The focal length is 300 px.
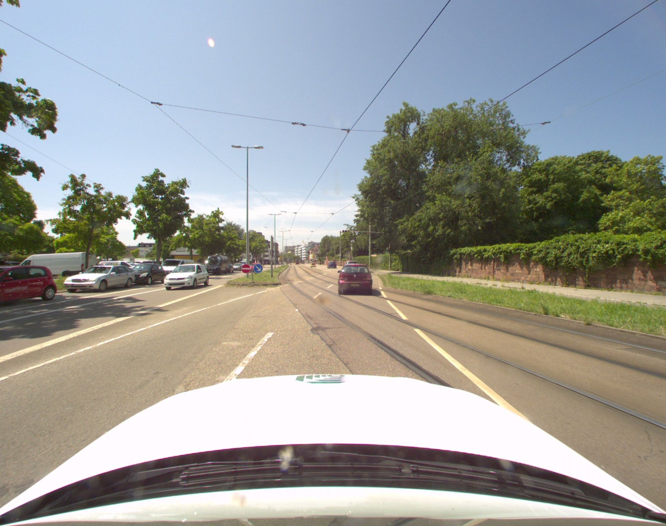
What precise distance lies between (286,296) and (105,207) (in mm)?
15414

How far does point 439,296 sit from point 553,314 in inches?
178

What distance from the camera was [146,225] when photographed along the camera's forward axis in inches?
1011

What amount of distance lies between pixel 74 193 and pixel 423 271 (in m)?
30.6

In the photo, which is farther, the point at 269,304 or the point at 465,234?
the point at 465,234

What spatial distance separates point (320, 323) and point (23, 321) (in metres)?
7.94

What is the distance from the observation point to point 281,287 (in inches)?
701

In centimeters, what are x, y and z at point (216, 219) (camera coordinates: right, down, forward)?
(-1756, -641, 4422)

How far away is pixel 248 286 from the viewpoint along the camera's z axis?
1798 cm

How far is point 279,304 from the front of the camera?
10637 mm

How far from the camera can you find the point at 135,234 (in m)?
29.0

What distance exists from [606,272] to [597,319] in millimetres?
9435

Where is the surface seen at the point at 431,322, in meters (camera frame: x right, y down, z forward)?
(2.38, 1.43, 7.56)

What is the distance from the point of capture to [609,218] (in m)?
50.6

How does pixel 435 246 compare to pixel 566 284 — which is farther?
pixel 435 246

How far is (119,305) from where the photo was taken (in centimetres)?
1026

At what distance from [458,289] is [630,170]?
56.8 meters

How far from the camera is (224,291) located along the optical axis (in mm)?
15574

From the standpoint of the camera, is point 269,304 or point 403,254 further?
point 403,254

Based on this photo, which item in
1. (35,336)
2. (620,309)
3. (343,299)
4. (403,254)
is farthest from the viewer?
(403,254)

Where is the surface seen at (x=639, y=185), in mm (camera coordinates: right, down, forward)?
(46900, -11809, 49223)

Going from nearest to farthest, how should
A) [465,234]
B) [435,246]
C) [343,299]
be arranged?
1. [343,299]
2. [465,234]
3. [435,246]

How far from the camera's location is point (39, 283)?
11474 mm
